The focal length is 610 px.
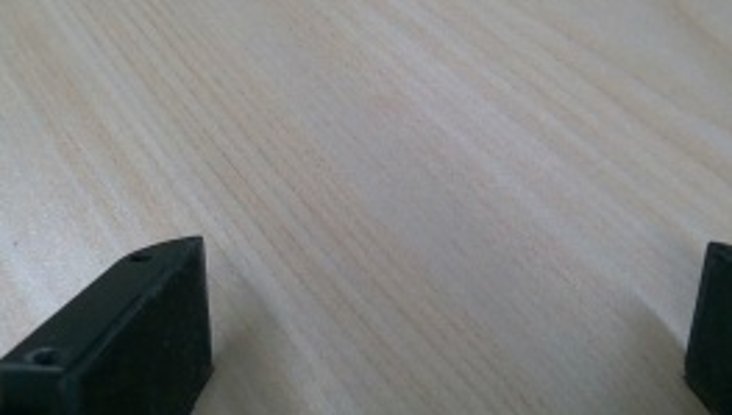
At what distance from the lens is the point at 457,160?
0.12 metres

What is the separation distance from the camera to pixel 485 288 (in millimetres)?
107

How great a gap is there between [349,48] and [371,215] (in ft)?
0.13

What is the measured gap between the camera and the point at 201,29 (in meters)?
0.14

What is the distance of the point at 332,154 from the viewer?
12.1 cm

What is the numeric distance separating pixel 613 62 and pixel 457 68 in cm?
3.4

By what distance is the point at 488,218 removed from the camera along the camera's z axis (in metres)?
0.11

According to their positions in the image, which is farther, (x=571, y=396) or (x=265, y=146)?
(x=265, y=146)

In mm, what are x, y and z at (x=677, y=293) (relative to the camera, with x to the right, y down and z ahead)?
(56, 15, 105)

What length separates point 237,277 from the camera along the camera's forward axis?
4.31 inches

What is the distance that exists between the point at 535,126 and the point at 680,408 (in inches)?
2.30

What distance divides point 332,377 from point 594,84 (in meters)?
0.08

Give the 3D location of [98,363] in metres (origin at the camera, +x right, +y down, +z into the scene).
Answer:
(-0.027, 0.016, 0.061)

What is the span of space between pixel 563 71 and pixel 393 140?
40mm

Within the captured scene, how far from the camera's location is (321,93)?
0.13m

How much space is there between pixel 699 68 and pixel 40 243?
0.451 ft

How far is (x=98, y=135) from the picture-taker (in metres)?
0.12

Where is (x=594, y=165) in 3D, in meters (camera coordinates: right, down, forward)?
(0.045, -0.008, 0.118)

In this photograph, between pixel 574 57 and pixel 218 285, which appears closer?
pixel 218 285

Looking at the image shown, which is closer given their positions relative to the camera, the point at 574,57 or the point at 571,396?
the point at 571,396

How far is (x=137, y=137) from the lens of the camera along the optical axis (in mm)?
124
